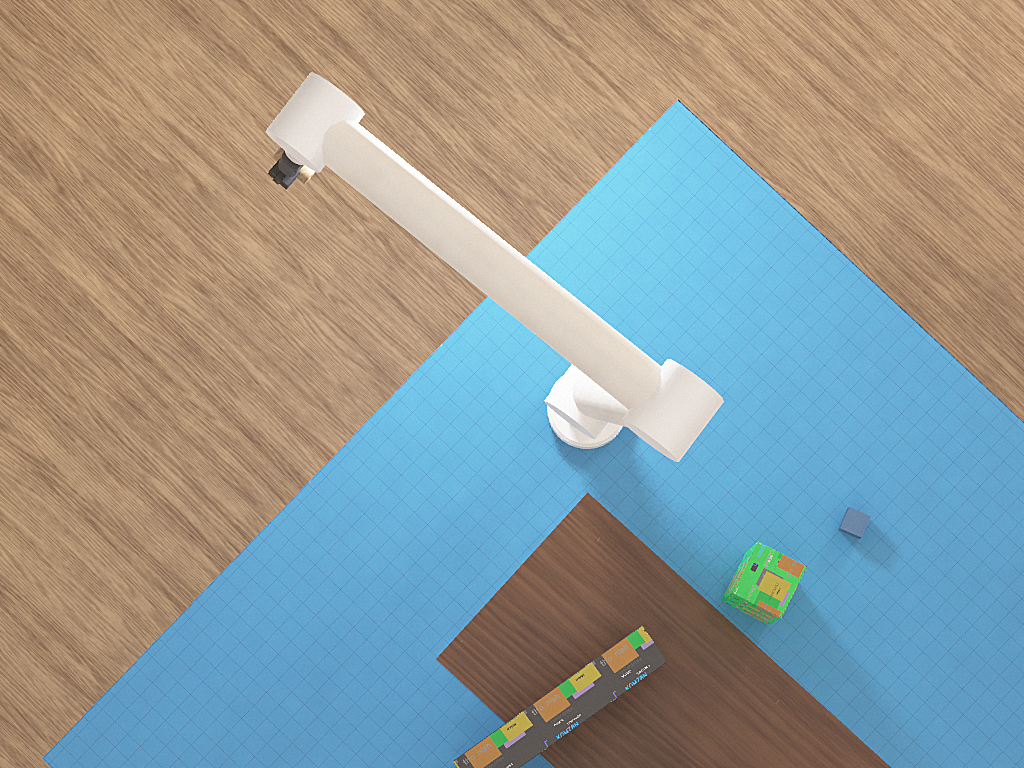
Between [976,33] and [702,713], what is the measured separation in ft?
4.630

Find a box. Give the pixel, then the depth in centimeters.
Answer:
(764, 583), 396.7 centimeters

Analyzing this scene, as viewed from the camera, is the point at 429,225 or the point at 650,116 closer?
the point at 429,225

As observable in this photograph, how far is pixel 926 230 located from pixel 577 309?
4.996 feet

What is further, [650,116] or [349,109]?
[650,116]

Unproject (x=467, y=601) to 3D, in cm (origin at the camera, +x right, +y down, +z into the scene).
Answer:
(-5.8, 28.1, 417.2)

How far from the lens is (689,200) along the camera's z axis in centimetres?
423.1

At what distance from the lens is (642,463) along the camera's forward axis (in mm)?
4192

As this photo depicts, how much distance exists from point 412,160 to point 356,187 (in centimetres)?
135.6

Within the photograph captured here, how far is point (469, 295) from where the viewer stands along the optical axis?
16.437 ft

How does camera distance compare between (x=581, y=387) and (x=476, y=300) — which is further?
(x=476, y=300)

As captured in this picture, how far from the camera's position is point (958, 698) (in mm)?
4157

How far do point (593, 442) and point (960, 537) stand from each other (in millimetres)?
492

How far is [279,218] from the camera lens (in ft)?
16.483

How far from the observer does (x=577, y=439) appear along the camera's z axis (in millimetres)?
4160

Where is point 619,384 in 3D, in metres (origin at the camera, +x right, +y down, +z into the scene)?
(0.120, 0.001, 3.598)

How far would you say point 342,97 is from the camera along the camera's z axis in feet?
12.057

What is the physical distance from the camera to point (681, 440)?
3.582 m
